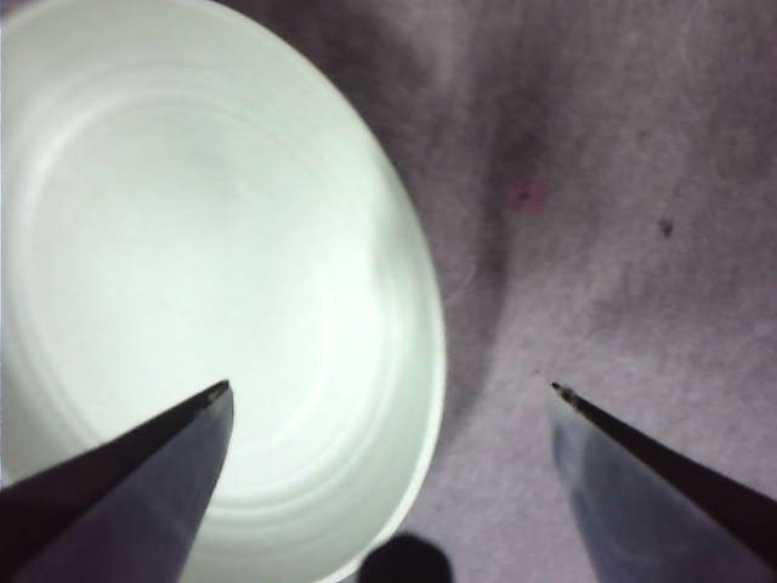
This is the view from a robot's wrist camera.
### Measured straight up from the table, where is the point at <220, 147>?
Roughly 0.000 m.

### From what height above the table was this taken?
Roughly 0.162 m.

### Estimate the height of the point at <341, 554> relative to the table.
Roughly 0.022 m.

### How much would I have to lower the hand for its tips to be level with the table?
Roughly 0.045 m.

